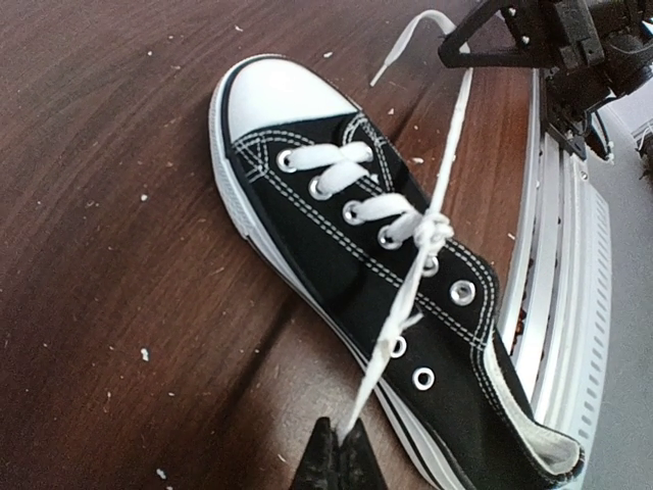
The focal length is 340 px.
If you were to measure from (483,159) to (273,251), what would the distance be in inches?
7.28

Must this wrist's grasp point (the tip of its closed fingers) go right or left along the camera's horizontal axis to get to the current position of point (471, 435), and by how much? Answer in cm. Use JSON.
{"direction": "right", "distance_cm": 5.5}

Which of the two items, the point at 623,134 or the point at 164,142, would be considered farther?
the point at 623,134

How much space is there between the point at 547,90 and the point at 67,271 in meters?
0.470

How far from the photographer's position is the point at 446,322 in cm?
12.8

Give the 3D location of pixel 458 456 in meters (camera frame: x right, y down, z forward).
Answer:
(0.050, 0.082, 0.118)

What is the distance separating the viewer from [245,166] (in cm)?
13.3

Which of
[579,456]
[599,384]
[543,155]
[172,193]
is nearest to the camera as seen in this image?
[579,456]

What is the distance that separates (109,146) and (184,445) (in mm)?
147

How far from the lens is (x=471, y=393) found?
0.127m

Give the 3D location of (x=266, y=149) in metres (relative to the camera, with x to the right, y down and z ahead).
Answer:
(-0.027, -0.042, 0.131)

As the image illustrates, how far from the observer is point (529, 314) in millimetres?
202

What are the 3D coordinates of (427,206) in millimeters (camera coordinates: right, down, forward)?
(45, -24, 165)

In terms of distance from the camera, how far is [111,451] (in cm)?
10.4

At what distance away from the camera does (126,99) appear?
15.7cm

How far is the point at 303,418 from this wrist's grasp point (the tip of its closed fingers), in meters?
0.049

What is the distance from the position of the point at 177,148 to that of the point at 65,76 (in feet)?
0.338

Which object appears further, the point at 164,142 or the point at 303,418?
the point at 164,142

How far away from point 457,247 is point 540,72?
399 millimetres

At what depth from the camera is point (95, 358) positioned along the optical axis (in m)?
0.115

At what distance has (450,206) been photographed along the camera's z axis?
0.207 meters

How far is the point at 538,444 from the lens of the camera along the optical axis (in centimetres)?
10.9

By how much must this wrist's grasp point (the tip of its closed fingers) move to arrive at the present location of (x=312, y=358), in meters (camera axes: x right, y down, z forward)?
(-0.011, -0.007, 0.054)

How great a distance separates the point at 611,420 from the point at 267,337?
0.916 feet

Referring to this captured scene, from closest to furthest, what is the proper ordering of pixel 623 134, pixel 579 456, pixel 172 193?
pixel 579 456 → pixel 172 193 → pixel 623 134

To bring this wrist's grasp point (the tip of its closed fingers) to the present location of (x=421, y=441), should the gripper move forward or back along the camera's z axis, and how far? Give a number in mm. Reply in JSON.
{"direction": "forward", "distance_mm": 34}

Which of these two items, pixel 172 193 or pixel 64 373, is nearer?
pixel 64 373
